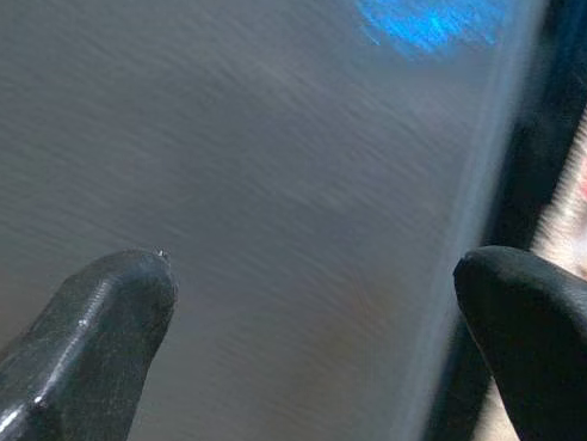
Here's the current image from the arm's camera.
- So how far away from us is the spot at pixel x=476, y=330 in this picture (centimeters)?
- Roughly 9 centimeters from the viewpoint.
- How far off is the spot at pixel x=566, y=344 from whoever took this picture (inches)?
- Roughly 3 inches from the viewpoint.
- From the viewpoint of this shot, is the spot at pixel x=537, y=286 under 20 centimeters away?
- yes
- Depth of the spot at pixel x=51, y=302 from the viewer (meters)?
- 0.07 meters or so.
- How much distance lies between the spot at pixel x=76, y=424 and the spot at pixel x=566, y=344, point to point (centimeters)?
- That's roughly 7 centimeters.
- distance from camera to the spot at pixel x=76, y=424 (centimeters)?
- Depth: 6 centimeters.
